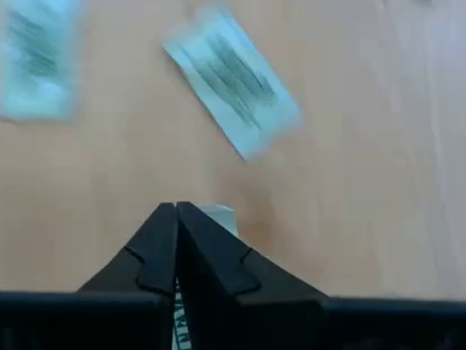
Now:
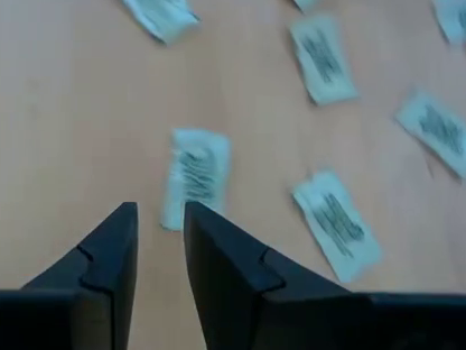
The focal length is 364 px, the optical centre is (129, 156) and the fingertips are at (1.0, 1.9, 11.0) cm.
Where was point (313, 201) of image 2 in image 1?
[195, 54]
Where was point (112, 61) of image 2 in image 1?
out of view
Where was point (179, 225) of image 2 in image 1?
[26, 116]
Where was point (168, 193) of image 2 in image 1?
[2, 74]
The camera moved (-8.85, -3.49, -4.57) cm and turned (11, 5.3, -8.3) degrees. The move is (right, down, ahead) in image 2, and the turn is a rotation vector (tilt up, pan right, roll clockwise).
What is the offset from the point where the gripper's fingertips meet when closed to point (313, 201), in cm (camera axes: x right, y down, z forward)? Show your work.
In image 1: (195, 54)
Lens distortion: small
With the camera's turn undone = (195, 54) rotated by (-11, -5.3, 8.3) degrees = (168, 135)
Shift in x = 168 - 313 = -145 px
Pixels from centre = 168 - 129 = 39 px
Depth = (focal length × move right - pixels from centre × move ahead) / shift = (364 × (-8.85) - 39 × (-4.57)) / (-145) = (-3221.4 - (-178.23)) / (-145) = -3043.17 / (-145) = 21.0 cm
Right of the camera = (x - centre x) × depth / focal length = (313 - 129) × 21.0 / 364 = 10.6 cm
Down from the camera = (y - centre y) × depth / focal length = (201 - 156) × 21.0 / 364 = 2.6 cm
From the fingertips = (right, down, depth) - fingertips = (10.6, 2.6, 21.0) - (1.0, 1.9, 11.0) = (9.6, 0.7, 10.0) cm
Is that point where the fingertips would close? no
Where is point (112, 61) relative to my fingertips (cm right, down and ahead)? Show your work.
In image 1: out of view, so can't triangulate
Estimated depth ≈ 21.7 cm
Right of the camera = (x - centre x) × depth / focal length = (112 - 129) × 21.7 / 364 = -1.0 cm
Down from the camera = (y - centre y) × depth / focal length = (61 - 156) × 21.7 / 364 = -5.7 cm
From the fingertips = (right, down, depth) - fingertips = (-1.0, -5.7, 21.7) - (1.0, 1.9, 11.0) = (-2.0, -7.6, 10.7) cm
Is that point where the fingertips would close? no
